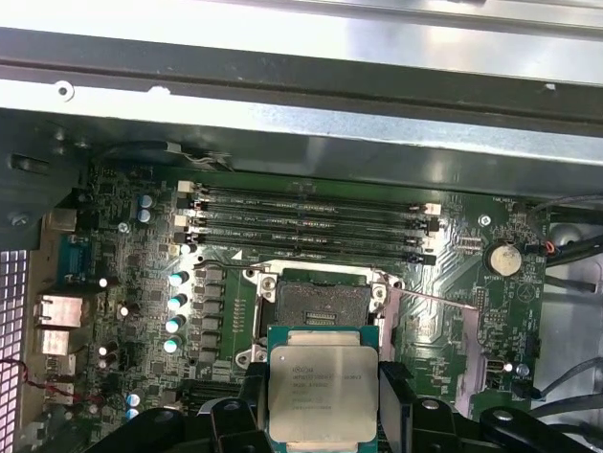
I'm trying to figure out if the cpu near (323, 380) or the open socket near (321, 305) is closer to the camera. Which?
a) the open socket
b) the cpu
b
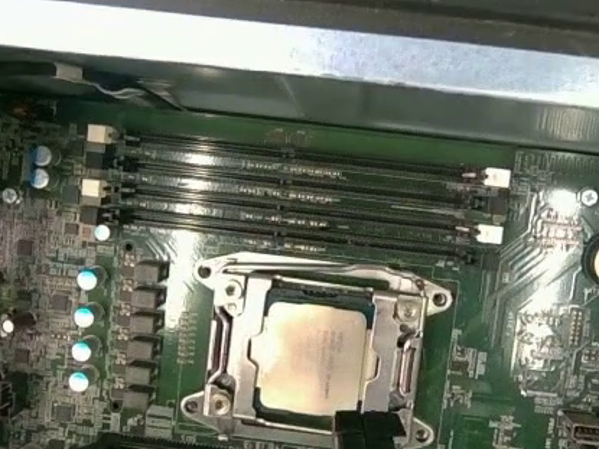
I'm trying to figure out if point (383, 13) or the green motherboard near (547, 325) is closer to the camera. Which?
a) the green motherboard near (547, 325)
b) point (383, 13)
b
